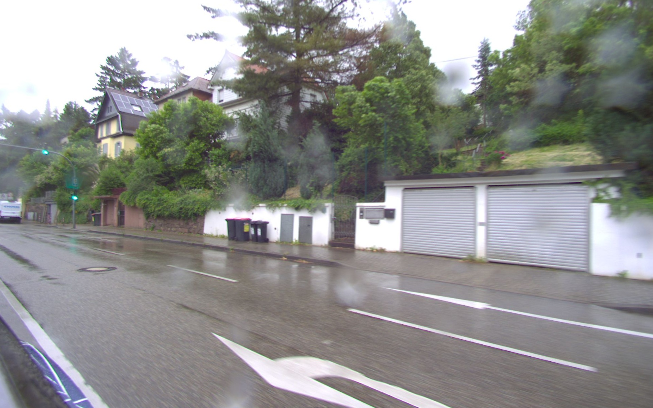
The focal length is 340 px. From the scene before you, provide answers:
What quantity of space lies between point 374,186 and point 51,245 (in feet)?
47.2

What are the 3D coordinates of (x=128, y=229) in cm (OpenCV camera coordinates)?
(-1430, 191, 2512)

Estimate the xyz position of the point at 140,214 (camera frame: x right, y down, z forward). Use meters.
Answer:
(-12.77, 0.76, 23.90)

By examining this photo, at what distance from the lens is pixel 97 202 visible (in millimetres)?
30345

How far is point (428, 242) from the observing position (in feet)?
35.6

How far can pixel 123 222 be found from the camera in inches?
1054

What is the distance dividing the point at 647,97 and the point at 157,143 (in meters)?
25.3

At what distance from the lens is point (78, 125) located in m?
69.2

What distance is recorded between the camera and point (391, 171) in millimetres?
17881

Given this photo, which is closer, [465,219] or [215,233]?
[465,219]

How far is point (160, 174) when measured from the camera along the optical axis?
1203 inches

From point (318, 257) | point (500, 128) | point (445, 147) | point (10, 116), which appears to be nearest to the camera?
point (318, 257)

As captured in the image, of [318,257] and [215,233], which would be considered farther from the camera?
[215,233]

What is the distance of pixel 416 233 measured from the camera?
438 inches

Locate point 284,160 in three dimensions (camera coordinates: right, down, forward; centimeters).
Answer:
(-175, -191, 1587)

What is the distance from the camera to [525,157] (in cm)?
1714

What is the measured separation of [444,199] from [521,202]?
213 centimetres

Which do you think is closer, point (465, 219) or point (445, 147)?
point (465, 219)

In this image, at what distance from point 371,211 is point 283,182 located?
512 centimetres

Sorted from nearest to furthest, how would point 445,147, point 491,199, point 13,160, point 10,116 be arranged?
point 491,199
point 445,147
point 13,160
point 10,116

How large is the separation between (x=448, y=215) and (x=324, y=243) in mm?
4939

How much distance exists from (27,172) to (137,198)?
3489cm

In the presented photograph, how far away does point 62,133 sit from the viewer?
186 feet
